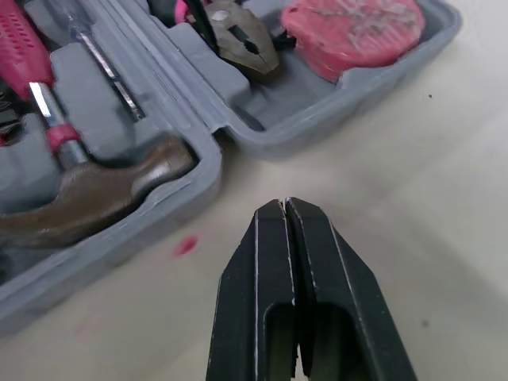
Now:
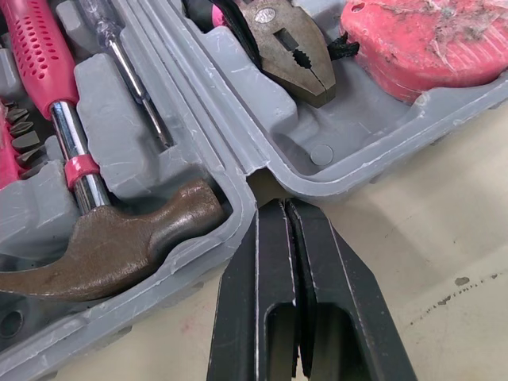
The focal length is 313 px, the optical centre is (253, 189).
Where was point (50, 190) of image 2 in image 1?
[33, 153]
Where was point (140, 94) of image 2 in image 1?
[113, 77]
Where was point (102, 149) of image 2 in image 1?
[82, 119]
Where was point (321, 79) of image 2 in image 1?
[267, 62]
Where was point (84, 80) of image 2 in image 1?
[59, 64]
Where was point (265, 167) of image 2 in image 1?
[226, 125]
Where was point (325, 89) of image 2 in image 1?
[271, 69]
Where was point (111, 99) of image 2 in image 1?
[88, 79]
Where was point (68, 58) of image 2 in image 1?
[42, 47]
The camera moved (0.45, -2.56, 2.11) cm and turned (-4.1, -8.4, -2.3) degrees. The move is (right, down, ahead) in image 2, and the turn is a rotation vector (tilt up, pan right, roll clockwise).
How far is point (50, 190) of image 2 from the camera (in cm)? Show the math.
Match in image 1: (33, 153)
Lens distortion: small
With the camera's turn undone = (33, 153) rotated by (4.1, 8.4, 2.3) degrees = (95, 127)
Shift in y = 127 - 190 = -63 px
Pixels from centre = 127 - 189 = -62 px
Depth = (focal length · move down - pixels from centre · move ahead) / shift = (313 · (-2.56) - (-62) · 2.11) / (-63) = (-801.28 - (-130.82)) / (-63) = -670.46 / (-63) = 10.6 cm
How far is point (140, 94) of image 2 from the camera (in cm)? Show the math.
Match in image 1: (113, 77)
Lens distortion: small
With the camera's turn undone = (113, 77) rotated by (4.1, 8.4, 2.3) degrees = (167, 53)
Shift in y = 53 - 94 = -41 px
Pixels from centre = 53 - 189 = -136 px
Depth = (focal length · move down - pixels from centre · move ahead) / shift = (313 · (-2.56) - (-136) · 2.11) / (-41) = (-801.28 - (-286.96)) / (-41) = -514.32 / (-41) = 12.5 cm
